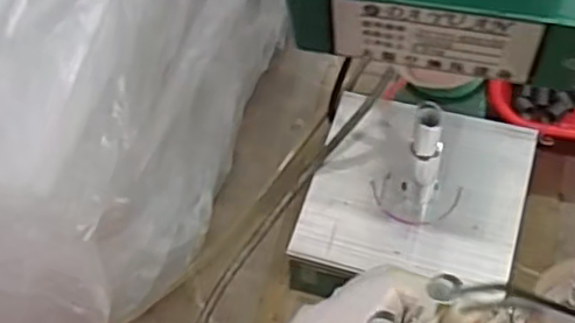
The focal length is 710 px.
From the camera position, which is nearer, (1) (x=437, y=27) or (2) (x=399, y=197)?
(1) (x=437, y=27)

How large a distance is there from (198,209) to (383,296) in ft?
0.517

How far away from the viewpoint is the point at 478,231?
1.333 feet

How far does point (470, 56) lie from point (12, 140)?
7.78 inches

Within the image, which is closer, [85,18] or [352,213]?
[85,18]

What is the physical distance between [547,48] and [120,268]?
255mm

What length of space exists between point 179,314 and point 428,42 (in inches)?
10.86

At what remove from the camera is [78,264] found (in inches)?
11.14

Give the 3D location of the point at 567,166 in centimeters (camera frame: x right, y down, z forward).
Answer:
(18.6, 0.3, 48.2)

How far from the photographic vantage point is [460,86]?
1.543 feet

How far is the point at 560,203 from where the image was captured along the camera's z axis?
466 millimetres

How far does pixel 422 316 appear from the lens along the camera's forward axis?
11.70 inches

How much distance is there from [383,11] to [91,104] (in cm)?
14.2

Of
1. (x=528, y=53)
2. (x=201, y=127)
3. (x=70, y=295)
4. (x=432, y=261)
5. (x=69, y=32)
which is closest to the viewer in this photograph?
(x=528, y=53)

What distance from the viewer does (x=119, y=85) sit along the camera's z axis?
0.303 meters

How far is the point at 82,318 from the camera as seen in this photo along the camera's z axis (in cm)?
27.5

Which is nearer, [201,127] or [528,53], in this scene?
[528,53]

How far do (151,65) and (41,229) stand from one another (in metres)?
0.111

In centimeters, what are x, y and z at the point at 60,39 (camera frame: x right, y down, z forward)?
(-10.9, -5.9, 33.7)

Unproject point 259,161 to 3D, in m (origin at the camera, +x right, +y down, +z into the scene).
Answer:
(-0.020, 0.000, 0.502)

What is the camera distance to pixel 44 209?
0.942ft

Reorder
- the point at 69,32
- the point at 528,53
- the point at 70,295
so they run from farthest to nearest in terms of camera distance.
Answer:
the point at 69,32, the point at 70,295, the point at 528,53

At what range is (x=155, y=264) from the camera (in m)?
0.405
